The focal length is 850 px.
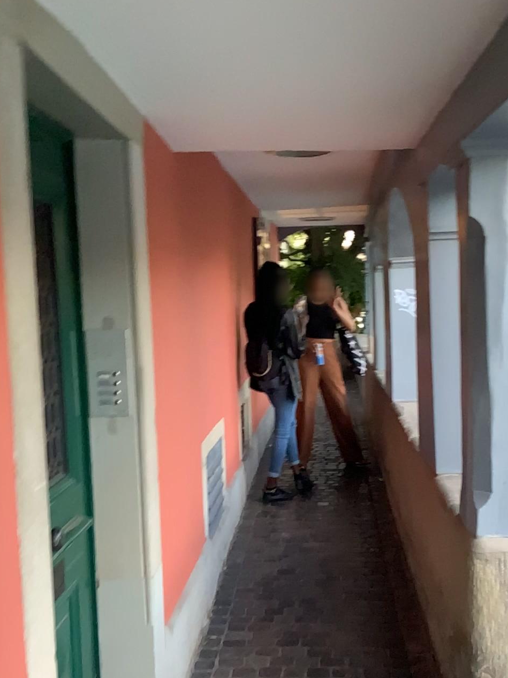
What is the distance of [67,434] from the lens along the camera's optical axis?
253 centimetres

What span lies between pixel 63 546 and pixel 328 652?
141 centimetres

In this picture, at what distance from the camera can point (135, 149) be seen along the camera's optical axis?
2.74m

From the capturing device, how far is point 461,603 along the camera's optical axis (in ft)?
8.19

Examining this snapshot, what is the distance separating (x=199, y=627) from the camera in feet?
12.1

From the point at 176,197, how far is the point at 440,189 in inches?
45.1

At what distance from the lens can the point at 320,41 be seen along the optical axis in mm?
1978

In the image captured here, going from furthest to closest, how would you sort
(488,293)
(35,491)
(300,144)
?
(300,144), (488,293), (35,491)

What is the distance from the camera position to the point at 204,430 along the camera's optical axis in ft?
13.1

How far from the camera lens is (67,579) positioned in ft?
8.51

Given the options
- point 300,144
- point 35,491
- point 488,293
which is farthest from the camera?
point 300,144

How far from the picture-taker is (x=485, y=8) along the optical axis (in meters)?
1.78

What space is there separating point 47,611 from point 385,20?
1418 millimetres

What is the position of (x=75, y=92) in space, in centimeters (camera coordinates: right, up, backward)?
(-43, 60, -214)

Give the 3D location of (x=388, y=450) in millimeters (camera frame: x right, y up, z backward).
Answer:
(645, -534, -4040)

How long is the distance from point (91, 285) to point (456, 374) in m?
1.13

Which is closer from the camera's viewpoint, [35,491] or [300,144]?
[35,491]

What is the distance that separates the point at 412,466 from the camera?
3.83 m

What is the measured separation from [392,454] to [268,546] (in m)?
1.27

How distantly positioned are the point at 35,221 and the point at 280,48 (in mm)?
851

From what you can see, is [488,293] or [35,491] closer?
[35,491]

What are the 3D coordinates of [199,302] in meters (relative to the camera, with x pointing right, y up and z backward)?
(-0.24, 0.17, -3.93)
